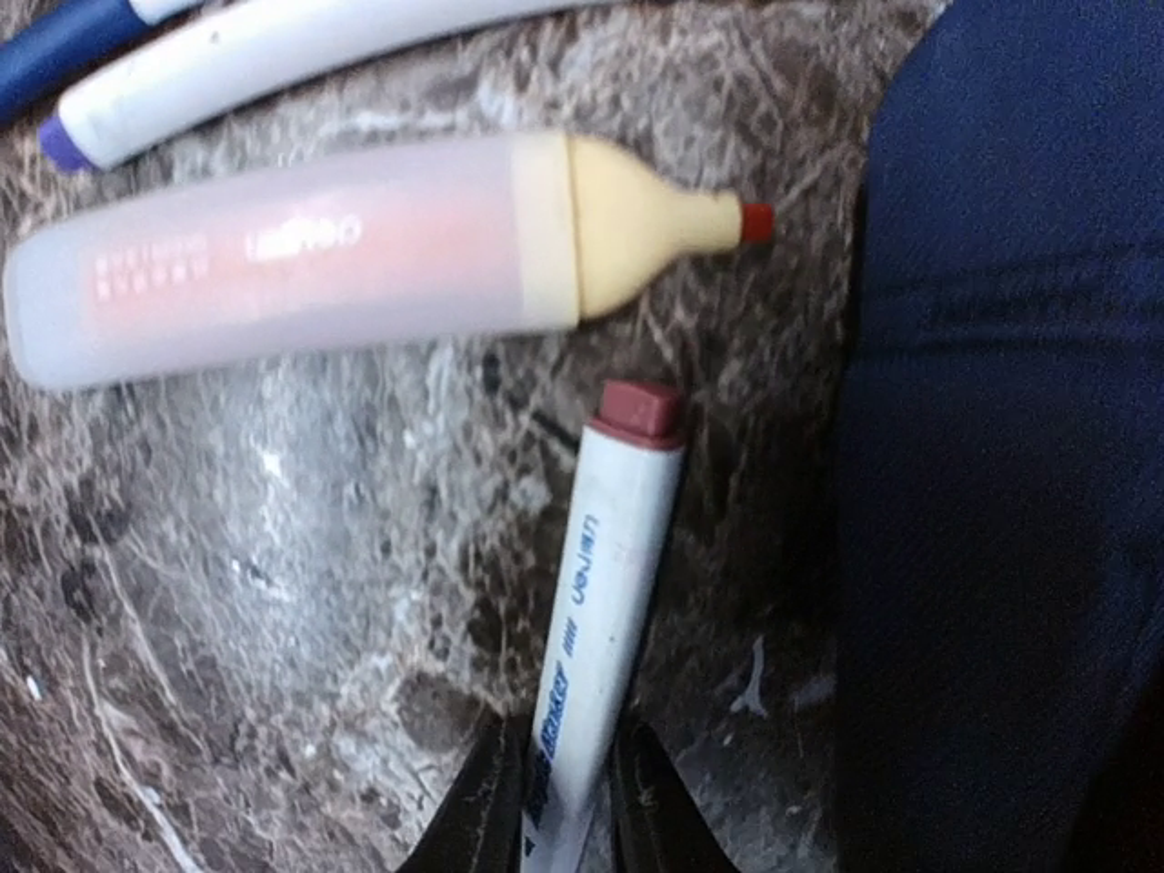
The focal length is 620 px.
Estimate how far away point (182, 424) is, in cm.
7.9
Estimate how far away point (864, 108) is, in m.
0.07
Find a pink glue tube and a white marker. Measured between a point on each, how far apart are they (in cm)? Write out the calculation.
Pink glue tube: pixel (330, 255), depth ~ 6.2 cm
White marker: pixel (610, 566), depth ~ 7.2 cm
Offset across the image ~ 4.6 cm
Depth offset = 7.2 - 6.2 = 1.0 cm
Total distance = sqrt(offset across the image**2 + depth offset**2) = sqrt(4.6**2 + 1.0**2) = 4.7 cm
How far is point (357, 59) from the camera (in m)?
0.07
